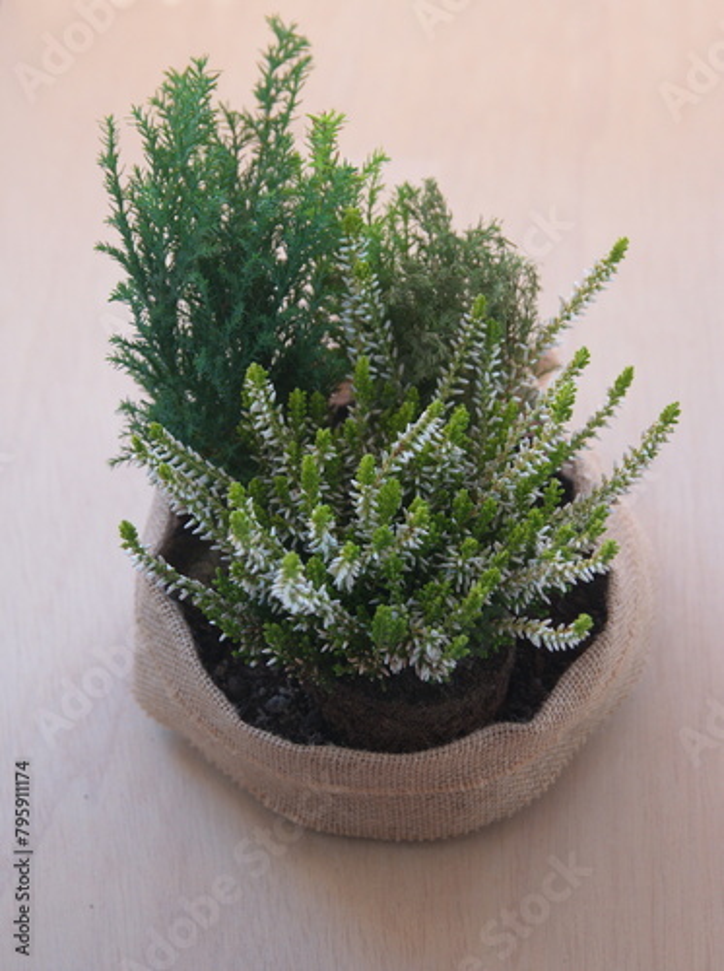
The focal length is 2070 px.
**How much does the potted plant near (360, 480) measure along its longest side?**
~33.6 cm

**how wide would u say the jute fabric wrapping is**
~19.1 cm

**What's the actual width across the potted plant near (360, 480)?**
~23.5 cm

